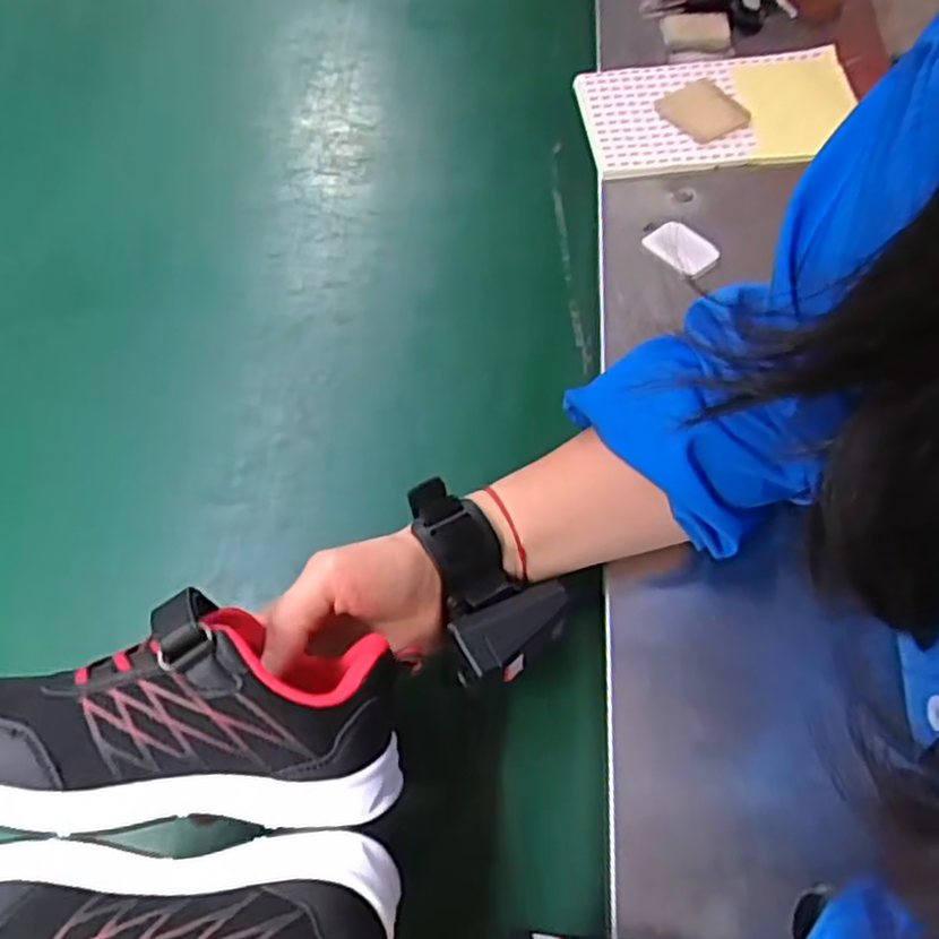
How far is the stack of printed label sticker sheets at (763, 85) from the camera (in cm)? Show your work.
Edge pixels: (586, 130), (856, 99)
Real span ≈ 21.3 cm
Apparent span = √((856 - 586)² + (130 - 99)²) = 272 px
Focal length ≈ 770 px
Depth = focal length × real span / apparent span = 770 × 21.3 / 272 = 60.3 cm
